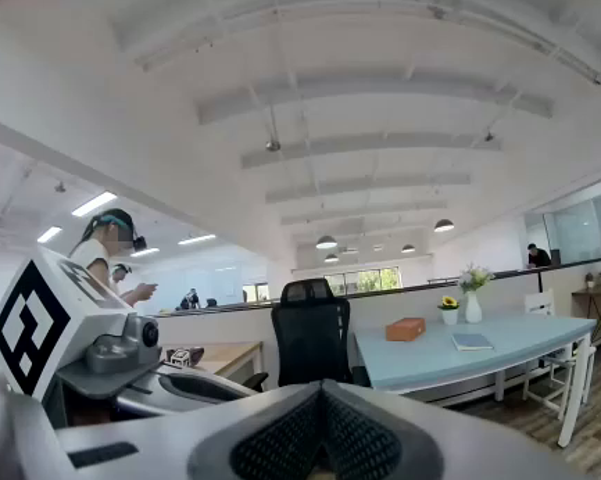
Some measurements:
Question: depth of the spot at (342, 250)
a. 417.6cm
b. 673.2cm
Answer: b. 673.2cm

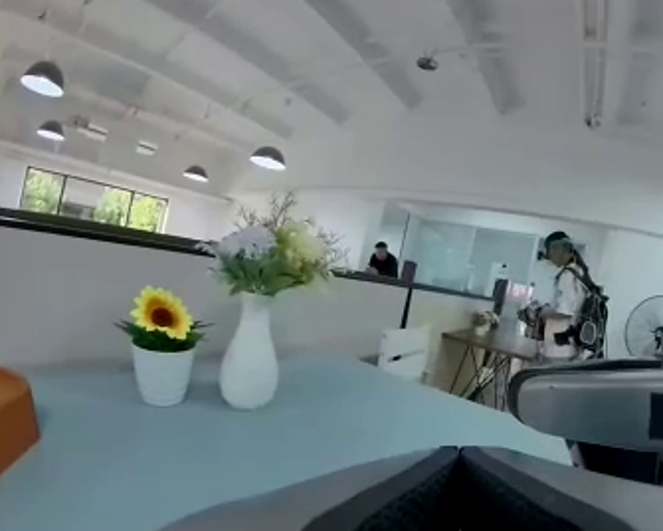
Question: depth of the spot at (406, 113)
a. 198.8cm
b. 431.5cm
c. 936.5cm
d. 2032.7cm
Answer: b. 431.5cm

